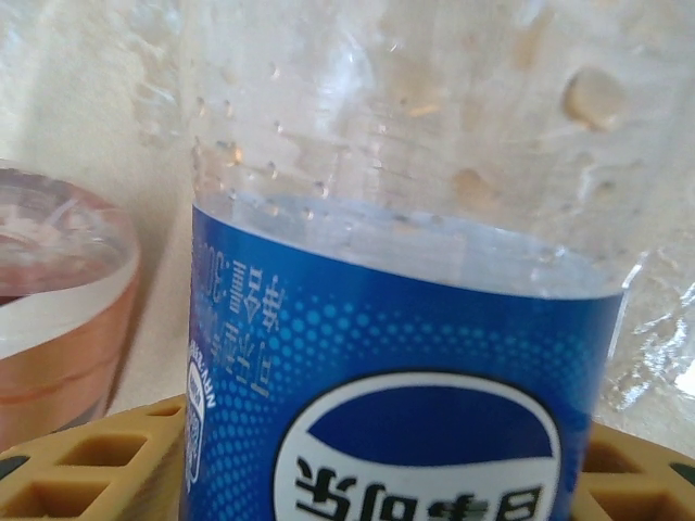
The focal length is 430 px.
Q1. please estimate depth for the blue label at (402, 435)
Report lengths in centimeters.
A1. 4.6

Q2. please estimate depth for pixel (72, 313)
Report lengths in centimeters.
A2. 8.8

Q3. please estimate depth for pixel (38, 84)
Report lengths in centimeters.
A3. 14.2

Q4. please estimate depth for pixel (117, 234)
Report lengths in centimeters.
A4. 10.8

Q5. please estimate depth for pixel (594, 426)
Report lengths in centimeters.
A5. 7.4

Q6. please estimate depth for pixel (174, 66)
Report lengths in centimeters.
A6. 12.5

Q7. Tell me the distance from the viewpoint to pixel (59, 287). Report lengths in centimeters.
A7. 8.5

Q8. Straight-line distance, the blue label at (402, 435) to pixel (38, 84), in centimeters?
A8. 16.5

